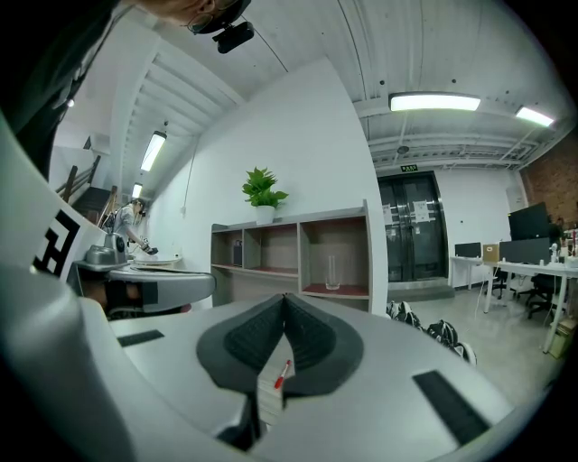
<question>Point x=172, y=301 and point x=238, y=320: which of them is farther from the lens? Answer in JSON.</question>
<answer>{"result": "point x=172, y=301"}</answer>
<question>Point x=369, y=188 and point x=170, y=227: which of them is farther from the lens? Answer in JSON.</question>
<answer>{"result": "point x=170, y=227"}</answer>
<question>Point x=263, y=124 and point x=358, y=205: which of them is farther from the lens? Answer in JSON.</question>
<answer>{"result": "point x=263, y=124"}</answer>
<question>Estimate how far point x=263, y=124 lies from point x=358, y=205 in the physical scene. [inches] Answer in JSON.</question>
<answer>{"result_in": 37.6}</answer>
